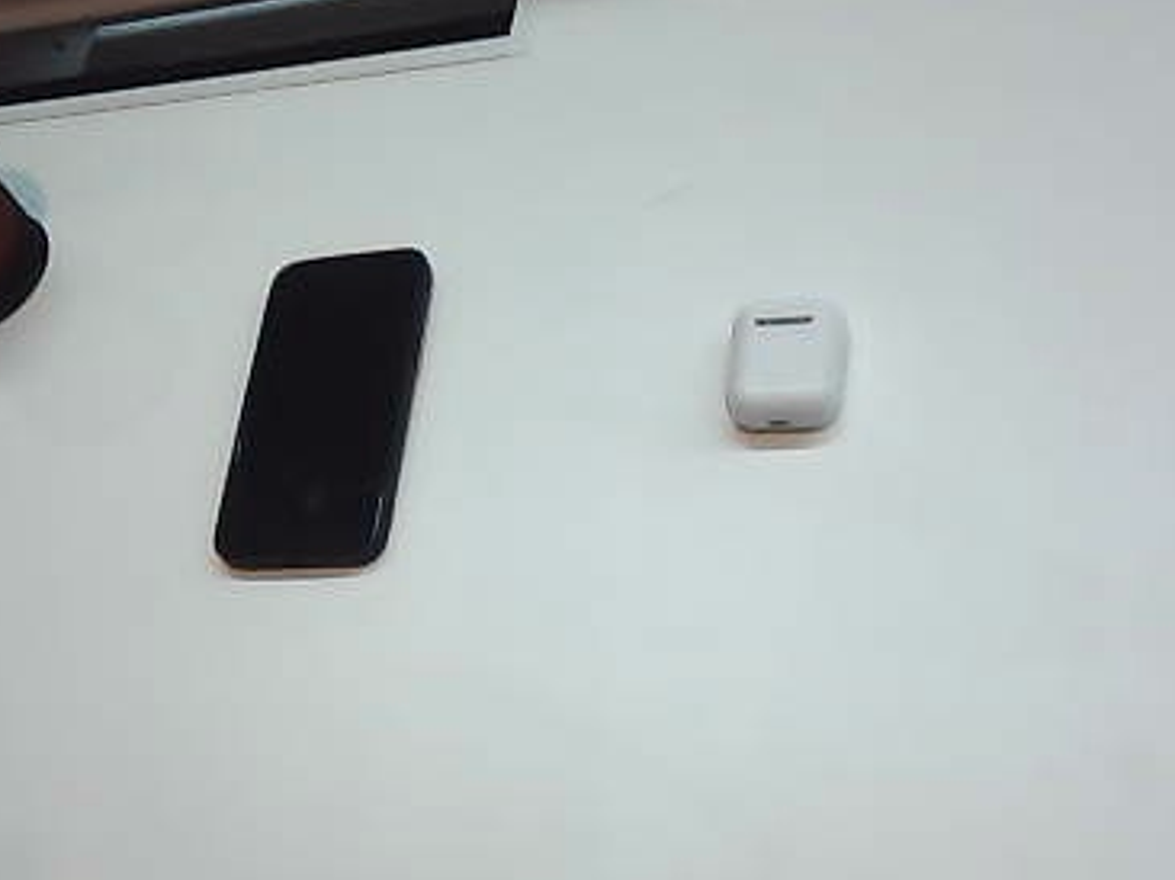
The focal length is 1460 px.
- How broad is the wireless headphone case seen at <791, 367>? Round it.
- 0.05 m
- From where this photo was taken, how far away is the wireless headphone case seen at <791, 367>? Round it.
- 0.57 m
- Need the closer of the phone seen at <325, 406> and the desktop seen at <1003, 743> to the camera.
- The desktop
